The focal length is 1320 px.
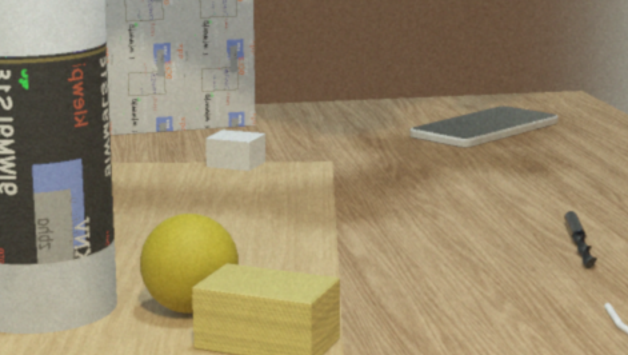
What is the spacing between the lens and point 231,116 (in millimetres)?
1229

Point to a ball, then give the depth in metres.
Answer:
(184,258), 0.726 metres

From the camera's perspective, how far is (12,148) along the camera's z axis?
27.50 inches

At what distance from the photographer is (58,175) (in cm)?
70.8

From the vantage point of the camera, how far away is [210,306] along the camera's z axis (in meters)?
0.69

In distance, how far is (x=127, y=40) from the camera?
3.886ft

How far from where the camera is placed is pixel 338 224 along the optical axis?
0.93m

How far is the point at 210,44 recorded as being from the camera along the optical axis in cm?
120.6

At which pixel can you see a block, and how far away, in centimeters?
(235, 150), 107.2 centimeters

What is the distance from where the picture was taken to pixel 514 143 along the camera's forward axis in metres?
1.16
